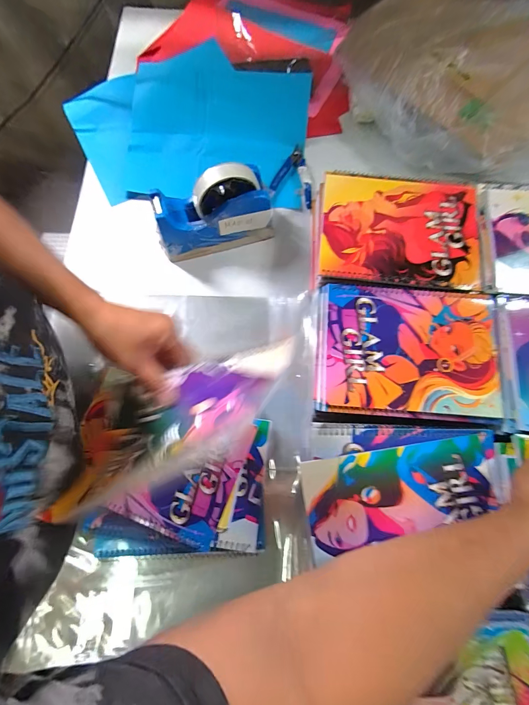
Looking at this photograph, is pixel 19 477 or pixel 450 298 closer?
pixel 19 477

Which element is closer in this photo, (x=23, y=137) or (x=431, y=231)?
(x=431, y=231)

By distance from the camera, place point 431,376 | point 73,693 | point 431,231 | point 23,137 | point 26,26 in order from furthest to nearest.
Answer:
point 23,137, point 26,26, point 431,231, point 431,376, point 73,693

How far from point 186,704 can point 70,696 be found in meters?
0.049

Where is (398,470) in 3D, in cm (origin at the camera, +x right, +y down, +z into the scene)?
(14.1, 12.5, 33.6)

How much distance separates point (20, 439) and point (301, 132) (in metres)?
0.569

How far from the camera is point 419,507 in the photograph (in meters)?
0.327

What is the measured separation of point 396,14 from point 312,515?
717 millimetres

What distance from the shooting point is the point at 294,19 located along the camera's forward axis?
0.604m

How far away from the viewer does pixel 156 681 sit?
0.140m

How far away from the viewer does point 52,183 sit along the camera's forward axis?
3.782ft

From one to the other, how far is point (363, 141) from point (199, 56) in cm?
29.2

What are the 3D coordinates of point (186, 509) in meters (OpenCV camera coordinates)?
(-0.088, 0.176, 0.359)

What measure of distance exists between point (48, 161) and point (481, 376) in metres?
1.403

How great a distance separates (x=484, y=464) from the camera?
13.44 inches

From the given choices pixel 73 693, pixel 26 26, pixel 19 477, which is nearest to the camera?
pixel 73 693

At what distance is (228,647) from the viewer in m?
0.158

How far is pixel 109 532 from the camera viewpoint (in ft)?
1.194

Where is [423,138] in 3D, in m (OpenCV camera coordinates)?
(0.234, -0.314, 0.468)

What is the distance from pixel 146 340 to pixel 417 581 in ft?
0.911

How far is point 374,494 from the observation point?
1.082 ft

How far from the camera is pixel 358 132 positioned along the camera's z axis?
0.523m
